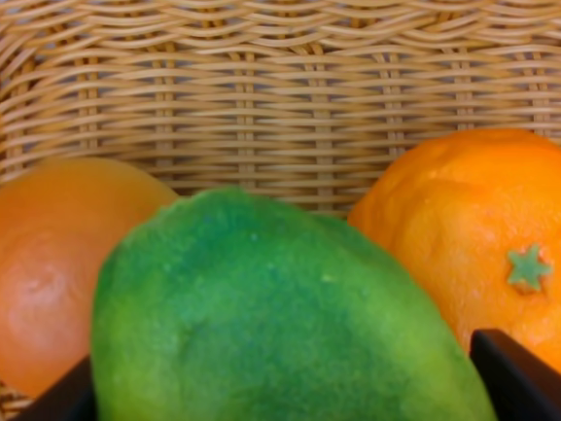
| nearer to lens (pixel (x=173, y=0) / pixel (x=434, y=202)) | pixel (x=434, y=202) |
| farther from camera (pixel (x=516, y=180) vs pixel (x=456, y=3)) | pixel (x=456, y=3) |
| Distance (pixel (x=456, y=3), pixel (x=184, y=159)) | 9.9 centimeters |
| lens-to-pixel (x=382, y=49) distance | 19.3 centimeters |
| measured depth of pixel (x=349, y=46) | 19.2 centimeters |
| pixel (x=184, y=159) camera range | 19.0 centimeters |
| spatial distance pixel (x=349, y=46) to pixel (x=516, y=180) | 7.5 centimeters |
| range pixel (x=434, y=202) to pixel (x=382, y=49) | 6.9 centimeters |
